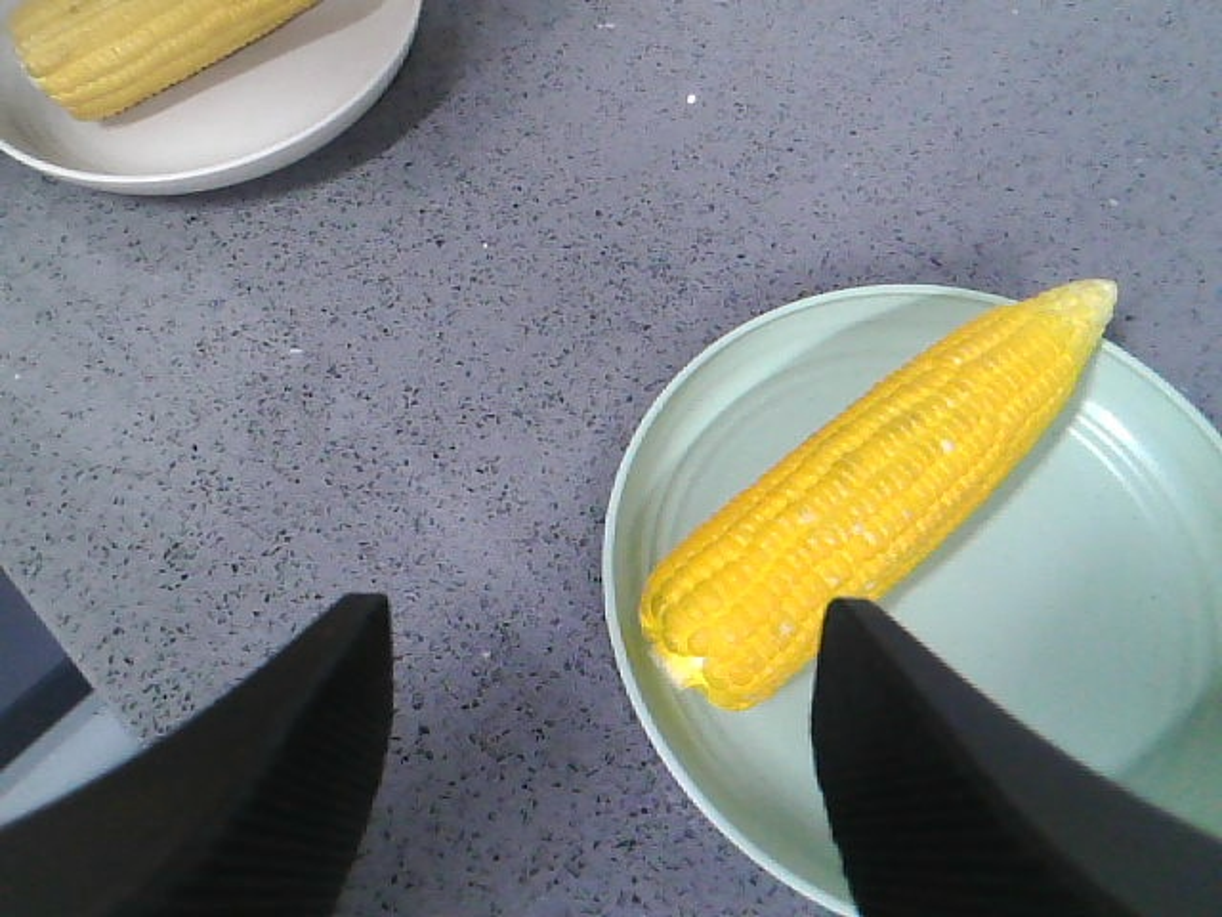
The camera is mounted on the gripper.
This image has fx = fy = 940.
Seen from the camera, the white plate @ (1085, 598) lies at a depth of 11 inches.
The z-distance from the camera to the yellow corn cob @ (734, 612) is 10 inches.
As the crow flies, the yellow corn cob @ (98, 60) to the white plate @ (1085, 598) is 16 inches.
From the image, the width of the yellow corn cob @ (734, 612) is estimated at 2 inches.
